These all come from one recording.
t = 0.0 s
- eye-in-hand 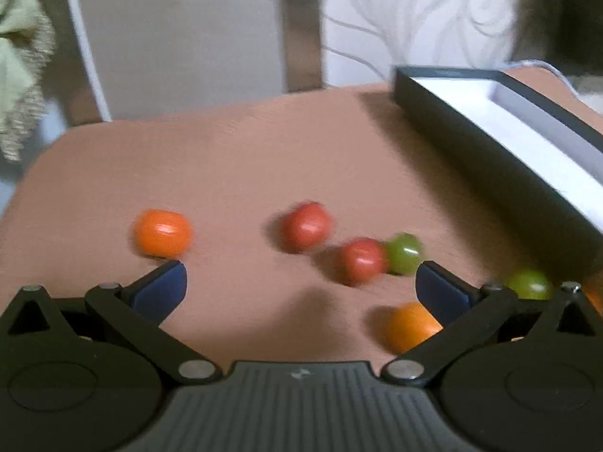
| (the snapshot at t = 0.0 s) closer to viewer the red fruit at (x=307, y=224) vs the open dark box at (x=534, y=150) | the red fruit |
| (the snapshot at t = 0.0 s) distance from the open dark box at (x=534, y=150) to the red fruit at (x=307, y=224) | 11 inches |
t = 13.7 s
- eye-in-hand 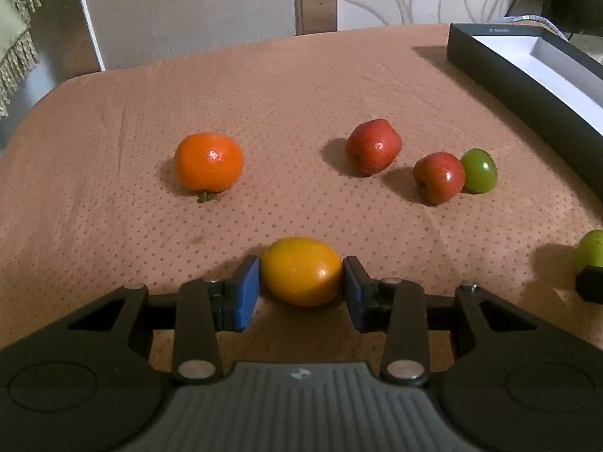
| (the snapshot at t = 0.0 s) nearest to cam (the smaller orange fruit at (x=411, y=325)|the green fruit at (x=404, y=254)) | the smaller orange fruit |
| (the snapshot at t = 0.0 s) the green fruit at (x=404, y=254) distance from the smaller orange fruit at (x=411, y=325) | 2 inches |
